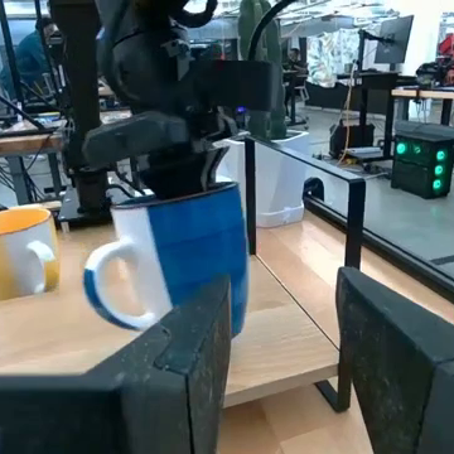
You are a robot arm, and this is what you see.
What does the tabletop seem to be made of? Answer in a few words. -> Light-coloured wood
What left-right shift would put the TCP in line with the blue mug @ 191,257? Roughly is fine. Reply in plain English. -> Close to 42 millimetres to the left.
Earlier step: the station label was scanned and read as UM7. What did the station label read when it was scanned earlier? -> The station label read UM7.
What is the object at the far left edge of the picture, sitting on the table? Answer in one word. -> Mug
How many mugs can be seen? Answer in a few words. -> Two mugs
